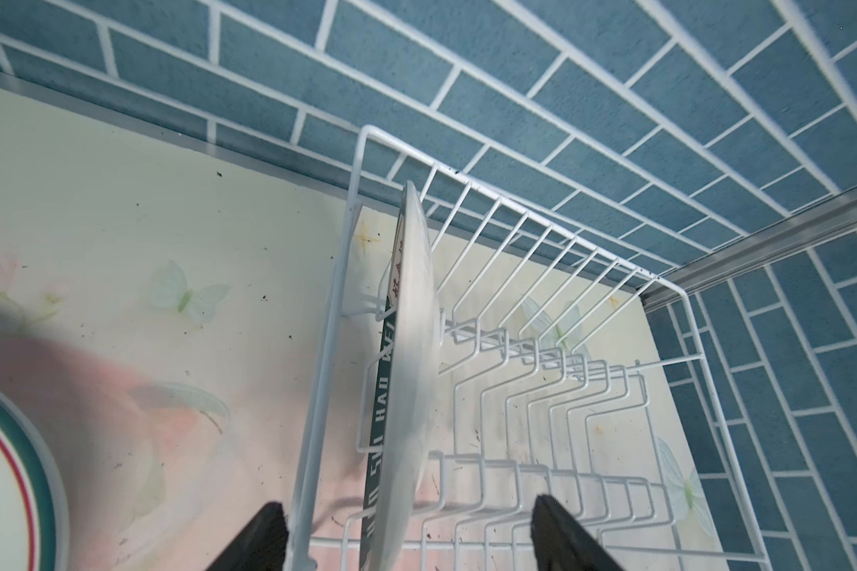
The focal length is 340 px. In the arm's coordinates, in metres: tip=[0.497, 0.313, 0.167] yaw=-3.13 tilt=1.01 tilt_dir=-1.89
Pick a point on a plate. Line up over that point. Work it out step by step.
Plate: at (9, 550)
Where the gripper would land: (401, 516)
Error right in the picture ≈ -0.119 m
Error up in the picture ≈ -0.012 m
Picture right, in the arm's axes = (cos(yaw), sin(yaw)) = (cos(-3.13), sin(-3.13)) = (-1.000, -0.012)
Picture up, in the arm's axes = (-sin(yaw), cos(yaw)) = (0.012, -1.000)
Move = error right × picture right + error up × picture up = -0.119 × (-1.000, -0.012) + (-0.012) × (0.012, -1.000) = (0.119, 0.013) m
Target = tip + move = (0.497, 0.313) + (0.119, 0.013) = (0.616, 0.326) m
Length of the move = √(0.119² + 0.013²) = 0.120 m
Lined up before moving (within 0.02 m)? 0.120 ≥ 0.02, so no
